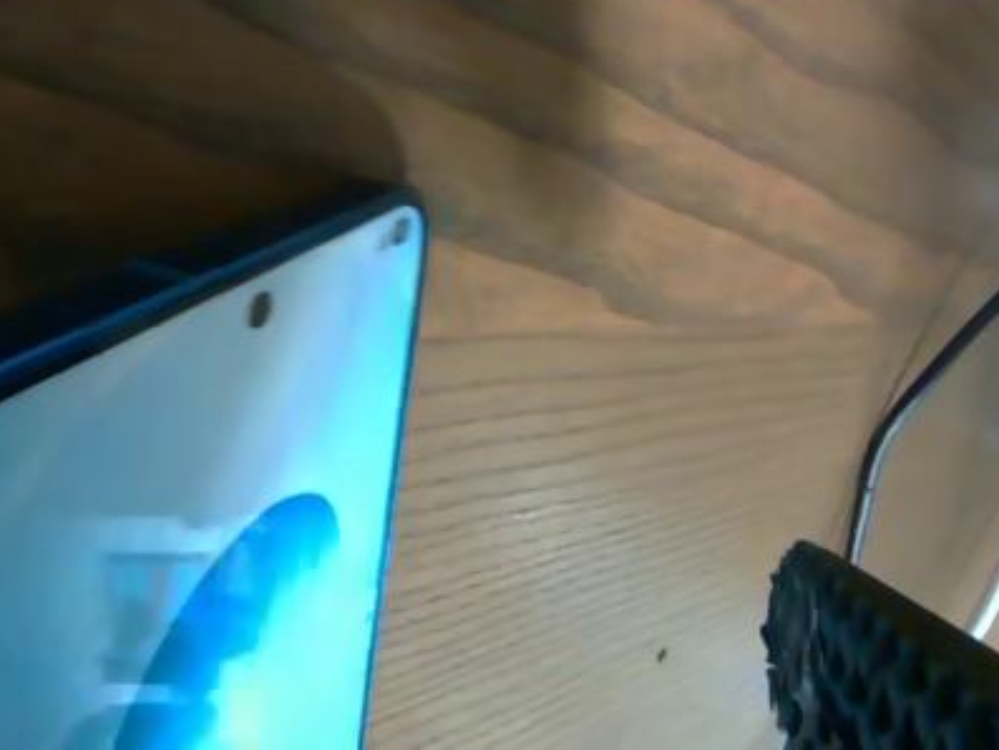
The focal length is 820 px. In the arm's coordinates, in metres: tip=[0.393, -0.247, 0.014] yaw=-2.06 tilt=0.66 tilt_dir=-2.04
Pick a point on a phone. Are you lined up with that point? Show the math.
Phone: at (59, 537)
Where the gripper would land if lowered straight down: (343, 514)
Gap right in the image ≈ -0.034 m
Gap up in the image ≈ 0.018 m (measured in the arm's xy plane; from this camera angle, the point appears below the landing spot)
Image right, in the arm's axes = (cos(yaw), sin(yaw)) = (cos(-2.06), sin(-2.06)) = (-0.470, -0.883)
Image up, in the arm's axes = (-sin(yaw), cos(yaw)) = (0.883, -0.470)
Move = gap right · image right + gap up · image up = -0.034 · (-0.470, -0.883) + 0.018 · (0.883, -0.470) = (0.032, 0.022) m
New position = tip + move = (0.393, -0.247) + (0.032, 0.022) = (0.425, -0.225) m
Length of the move = √(0.032² + 0.022²) = 0.039 m
Lined up (within 0.02 m)? 0.039 ≥ 0.02, so no
